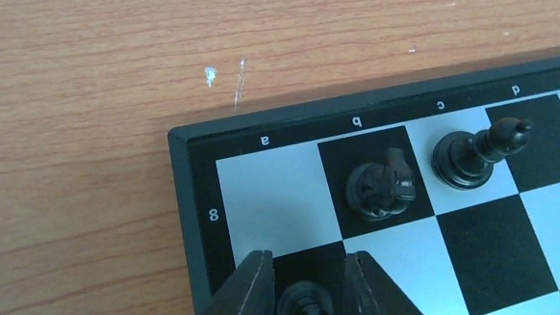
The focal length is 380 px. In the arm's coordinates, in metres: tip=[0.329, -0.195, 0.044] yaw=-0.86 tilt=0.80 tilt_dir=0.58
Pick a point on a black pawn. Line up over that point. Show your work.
Black pawn: at (306, 313)
Going straight down, the gripper lands at: (302, 277)
Gap right in the picture ≈ 0.000 m
Gap up in the picture ≈ -0.009 m
Picture right, in the arm's axes = (cos(yaw), sin(yaw)) = (cos(-0.86), sin(-0.86)) = (0.652, -0.758)
Picture up, in the arm's axes = (-sin(yaw), cos(yaw)) = (0.758, 0.652)
Move = gap right · picture right + gap up · picture up = 0.000 · (0.652, -0.758) + (-0.009) · (0.758, 0.652) = (-0.007, -0.006) m
New position = tip + move = (0.329, -0.195) + (-0.007, -0.006) = (0.322, -0.201) m
Distance to move = √((-0.007)² + (-0.006)²) = 0.009 m
Lined up already (within 0.02 m)? 0.009 < 0.02, so yes
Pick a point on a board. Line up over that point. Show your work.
Board: at (500, 244)
Going straight down, the gripper lands at: (302, 277)
Gap right in the picture ≈ 0.064 m
Gap up in the picture ≈ 0.010 m
Picture right, in the arm's axes = (cos(yaw), sin(yaw)) = (cos(-0.86), sin(-0.86)) = (0.652, -0.758)
Picture up, in the arm's axes = (-sin(yaw), cos(yaw)) = (0.758, 0.652)
Move = gap right · picture right + gap up · picture up = 0.064 · (0.652, -0.758) + 0.010 · (0.758, 0.652) = (0.049, -0.042) m
New position = tip + move = (0.329, -0.195) + (0.049, -0.042) = (0.378, -0.237) m
Distance to move = √(0.049² + (-0.042)²) = 0.065 m
Lined up already (within 0.02 m)? 0.065 ≥ 0.02, so no
